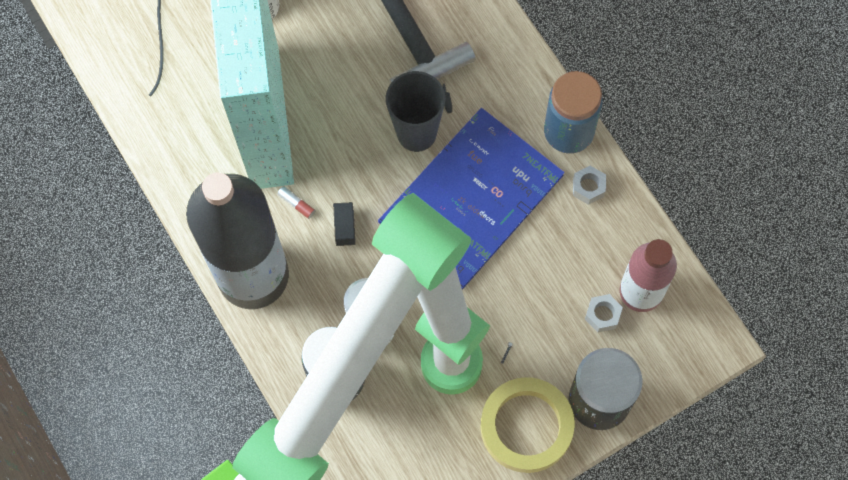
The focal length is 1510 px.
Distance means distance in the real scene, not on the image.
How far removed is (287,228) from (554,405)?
39.3 centimetres

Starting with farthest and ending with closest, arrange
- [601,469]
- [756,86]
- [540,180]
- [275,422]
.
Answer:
[756,86] → [601,469] → [540,180] → [275,422]

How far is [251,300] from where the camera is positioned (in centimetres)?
178.7

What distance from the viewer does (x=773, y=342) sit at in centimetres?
244.9

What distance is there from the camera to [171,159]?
1885 mm

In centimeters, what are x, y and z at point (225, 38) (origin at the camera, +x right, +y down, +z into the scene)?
(-21.3, -21.6, 162.1)

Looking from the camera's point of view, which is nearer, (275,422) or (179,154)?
(275,422)

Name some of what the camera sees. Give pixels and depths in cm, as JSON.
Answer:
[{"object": "can", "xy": [605, 388], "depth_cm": 167.6}, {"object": "nut", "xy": [594, 176], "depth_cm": 185.8}]

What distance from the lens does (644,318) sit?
181.5 cm

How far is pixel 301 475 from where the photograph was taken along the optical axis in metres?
1.25

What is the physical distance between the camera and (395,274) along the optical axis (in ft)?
4.02

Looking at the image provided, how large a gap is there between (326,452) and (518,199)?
386 millimetres

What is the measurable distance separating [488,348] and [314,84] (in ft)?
1.33

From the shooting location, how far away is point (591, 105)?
1.77m

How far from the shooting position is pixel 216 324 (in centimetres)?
246.8

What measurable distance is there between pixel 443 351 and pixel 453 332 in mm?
83

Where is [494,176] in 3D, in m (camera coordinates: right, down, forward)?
(0.087, -0.078, 1.862)

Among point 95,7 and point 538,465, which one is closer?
point 538,465
